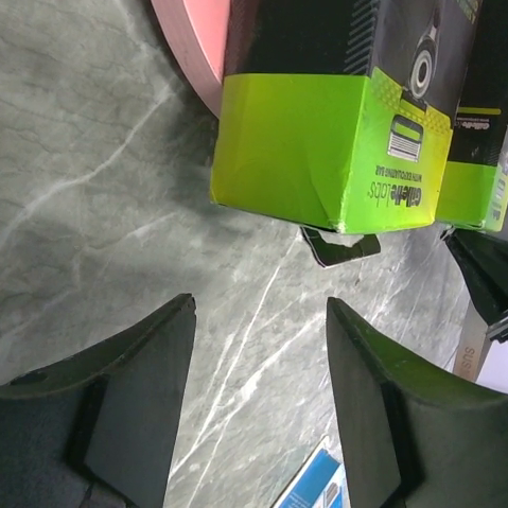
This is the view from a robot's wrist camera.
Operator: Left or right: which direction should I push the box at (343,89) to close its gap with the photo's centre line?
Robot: left
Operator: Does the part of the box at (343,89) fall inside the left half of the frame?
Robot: no
